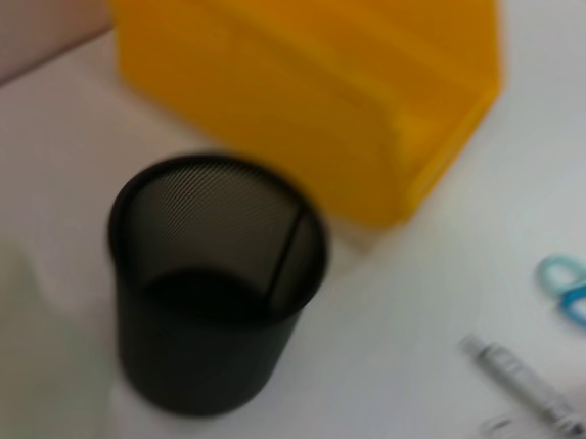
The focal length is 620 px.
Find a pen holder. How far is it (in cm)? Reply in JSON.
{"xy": [214, 282], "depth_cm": 32.8}
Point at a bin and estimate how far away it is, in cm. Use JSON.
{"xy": [306, 78], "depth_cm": 31.1}
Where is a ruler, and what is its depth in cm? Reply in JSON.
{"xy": [582, 414], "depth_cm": 34.7}
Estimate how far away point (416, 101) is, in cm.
43.9
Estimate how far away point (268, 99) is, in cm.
34.0
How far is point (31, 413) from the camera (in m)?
0.259
